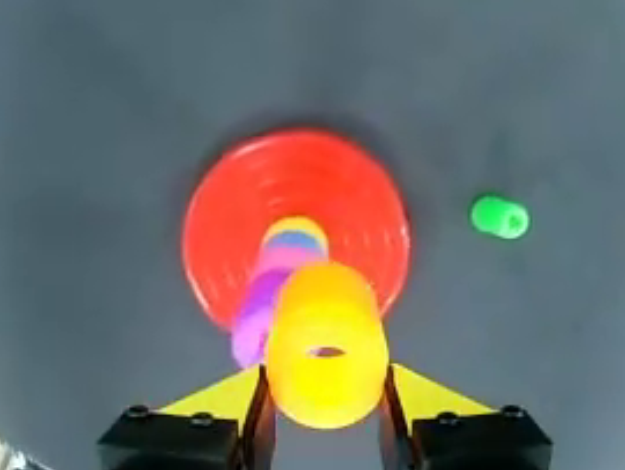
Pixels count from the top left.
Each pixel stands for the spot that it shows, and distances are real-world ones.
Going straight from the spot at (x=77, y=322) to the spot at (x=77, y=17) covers twenty-six centimetres.
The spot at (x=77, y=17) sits thirty-five centimetres from the camera.
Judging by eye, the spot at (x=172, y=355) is thirty-nine centimetres from the camera.
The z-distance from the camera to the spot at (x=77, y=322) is thirty-nine centimetres.
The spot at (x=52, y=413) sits forty centimetres from the camera.
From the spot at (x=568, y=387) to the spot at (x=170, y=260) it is thirty-seven centimetres.
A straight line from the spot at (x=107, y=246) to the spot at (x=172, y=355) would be ten centimetres long.
